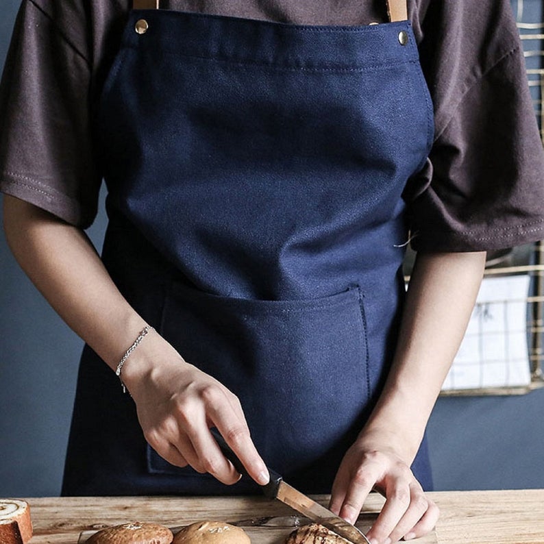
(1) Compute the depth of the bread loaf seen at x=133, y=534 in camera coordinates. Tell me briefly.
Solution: Maybe 40.8 inches.
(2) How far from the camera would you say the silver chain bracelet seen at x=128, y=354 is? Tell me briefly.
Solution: Roughly 43.2 inches.
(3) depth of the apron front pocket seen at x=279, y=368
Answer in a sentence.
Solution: I'd say 44.7 inches.
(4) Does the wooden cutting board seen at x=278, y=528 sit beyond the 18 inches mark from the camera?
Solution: Yes
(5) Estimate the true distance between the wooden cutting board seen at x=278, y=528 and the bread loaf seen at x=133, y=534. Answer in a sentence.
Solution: They're about 5.4 inches apart.
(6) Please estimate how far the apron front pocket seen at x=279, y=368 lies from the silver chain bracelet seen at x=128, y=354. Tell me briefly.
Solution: Close to 5.7 inches.
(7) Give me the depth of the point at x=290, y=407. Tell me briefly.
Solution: Somewhere near 45.2 inches.
